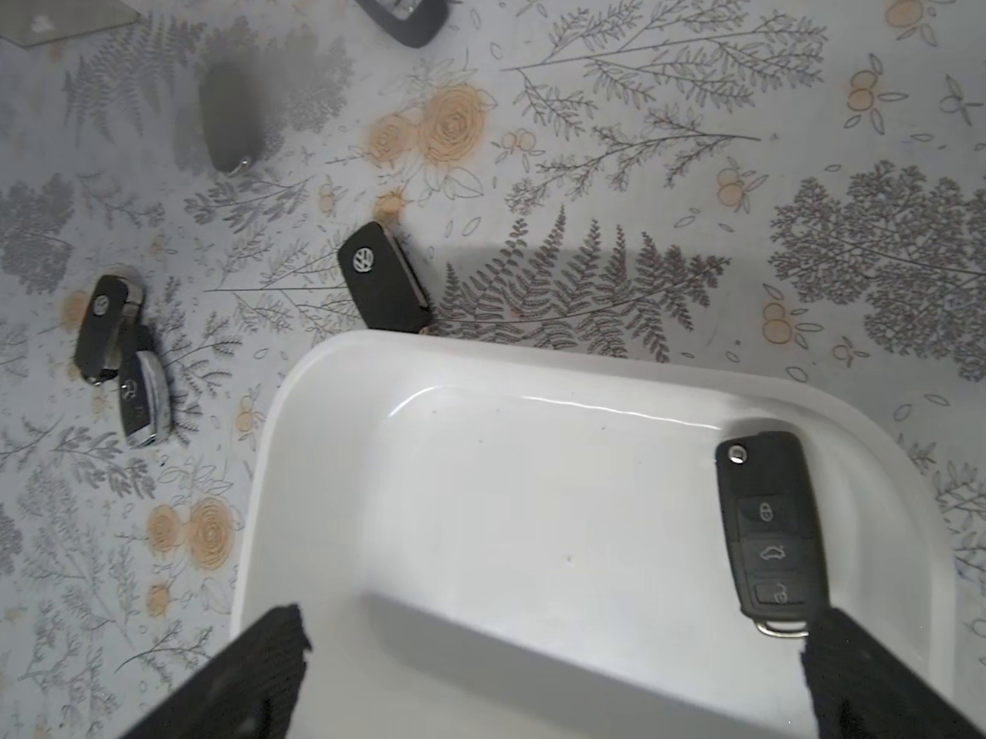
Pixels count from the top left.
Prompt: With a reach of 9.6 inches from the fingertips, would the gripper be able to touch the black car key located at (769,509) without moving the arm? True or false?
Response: true

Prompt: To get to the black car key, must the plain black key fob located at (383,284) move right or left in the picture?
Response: right

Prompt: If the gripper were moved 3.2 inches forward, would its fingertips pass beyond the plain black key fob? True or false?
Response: false

